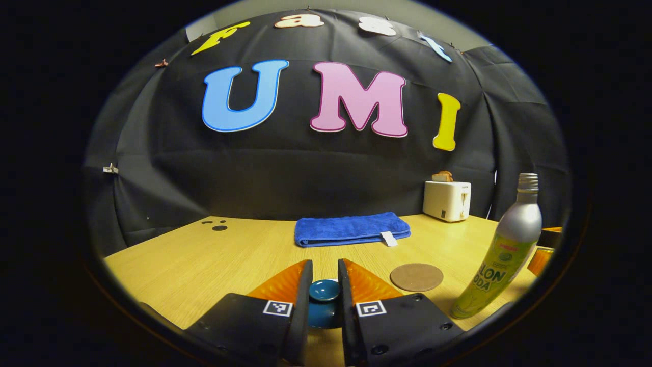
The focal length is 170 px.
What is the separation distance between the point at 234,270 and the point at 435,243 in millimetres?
470

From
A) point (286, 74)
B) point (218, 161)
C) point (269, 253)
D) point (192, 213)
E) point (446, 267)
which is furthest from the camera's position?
point (192, 213)

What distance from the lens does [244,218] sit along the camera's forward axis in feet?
1.95

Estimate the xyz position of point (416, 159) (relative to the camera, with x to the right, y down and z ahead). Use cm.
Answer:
(37.5, -13.0, 57.8)

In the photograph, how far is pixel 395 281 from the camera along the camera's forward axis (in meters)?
0.20

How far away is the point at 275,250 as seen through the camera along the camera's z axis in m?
0.36

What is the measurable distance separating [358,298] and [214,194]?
0.65m

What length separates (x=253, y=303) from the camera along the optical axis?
5.7cm

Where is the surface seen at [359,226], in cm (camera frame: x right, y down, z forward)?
(10.7, 13.0, 46.4)

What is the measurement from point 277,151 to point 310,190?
190mm

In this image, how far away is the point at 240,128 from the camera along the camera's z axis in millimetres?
464

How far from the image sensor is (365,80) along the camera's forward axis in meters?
0.46

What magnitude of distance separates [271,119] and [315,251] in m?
0.47

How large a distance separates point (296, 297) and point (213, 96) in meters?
0.67

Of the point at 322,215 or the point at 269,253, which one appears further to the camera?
the point at 322,215

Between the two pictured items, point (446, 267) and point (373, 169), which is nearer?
point (446, 267)

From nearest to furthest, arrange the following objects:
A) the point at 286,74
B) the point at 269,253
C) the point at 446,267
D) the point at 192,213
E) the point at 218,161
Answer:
the point at 446,267 < the point at 269,253 < the point at 286,74 < the point at 218,161 < the point at 192,213

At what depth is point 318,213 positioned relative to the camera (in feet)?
2.00

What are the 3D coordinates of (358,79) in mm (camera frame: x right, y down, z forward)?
(122, -435, 449)

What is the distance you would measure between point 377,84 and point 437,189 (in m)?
0.51

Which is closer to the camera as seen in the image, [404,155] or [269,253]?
[269,253]

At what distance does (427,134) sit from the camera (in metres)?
0.54

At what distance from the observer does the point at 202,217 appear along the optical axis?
0.56 m
